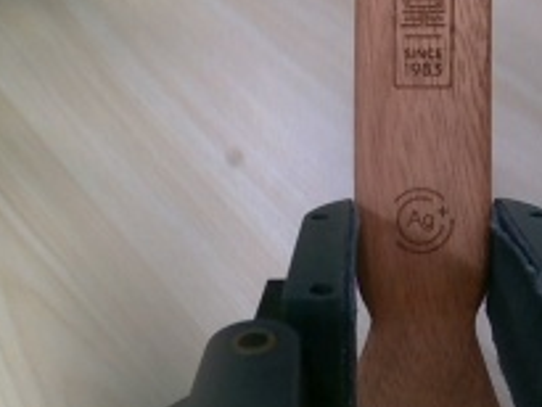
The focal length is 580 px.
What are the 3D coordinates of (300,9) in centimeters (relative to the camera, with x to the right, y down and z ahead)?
(1.1, -7.0, 20.9)

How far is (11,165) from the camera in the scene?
220 millimetres

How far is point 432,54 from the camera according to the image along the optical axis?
88 millimetres

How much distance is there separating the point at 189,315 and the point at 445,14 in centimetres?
11.9

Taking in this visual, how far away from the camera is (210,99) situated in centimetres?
20.5

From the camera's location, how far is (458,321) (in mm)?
88

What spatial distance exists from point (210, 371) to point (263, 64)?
15.3cm

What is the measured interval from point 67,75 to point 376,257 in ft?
0.576

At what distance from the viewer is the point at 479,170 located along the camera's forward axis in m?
0.088

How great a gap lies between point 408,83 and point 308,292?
0.038 m

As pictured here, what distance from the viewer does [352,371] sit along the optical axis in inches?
2.94

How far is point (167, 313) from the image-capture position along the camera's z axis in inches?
6.99

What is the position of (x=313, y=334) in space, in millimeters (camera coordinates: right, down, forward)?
(6, 17, 73)

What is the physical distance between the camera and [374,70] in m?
0.090

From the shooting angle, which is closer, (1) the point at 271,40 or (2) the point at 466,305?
(2) the point at 466,305

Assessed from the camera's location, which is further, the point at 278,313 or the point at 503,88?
the point at 503,88

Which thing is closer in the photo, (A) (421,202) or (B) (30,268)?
(A) (421,202)

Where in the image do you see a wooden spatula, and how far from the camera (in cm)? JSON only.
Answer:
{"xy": [424, 162], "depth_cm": 8.9}
